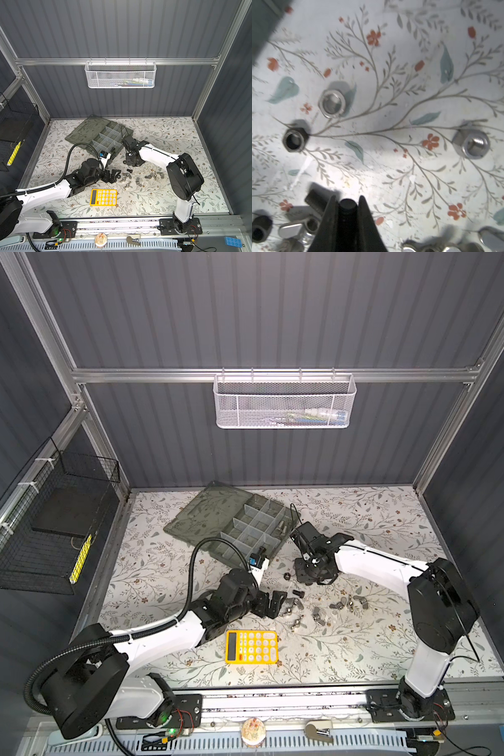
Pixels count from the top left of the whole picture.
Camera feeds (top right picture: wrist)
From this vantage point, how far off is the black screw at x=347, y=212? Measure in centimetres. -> 7.6 centimetres
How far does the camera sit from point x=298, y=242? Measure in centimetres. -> 14.0 centimetres
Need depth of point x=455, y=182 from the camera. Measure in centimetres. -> 16.3 centimetres
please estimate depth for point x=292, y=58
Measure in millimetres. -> 117 millimetres
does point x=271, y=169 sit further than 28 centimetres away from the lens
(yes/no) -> No
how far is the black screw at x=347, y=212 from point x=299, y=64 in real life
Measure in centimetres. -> 12.1 centimetres
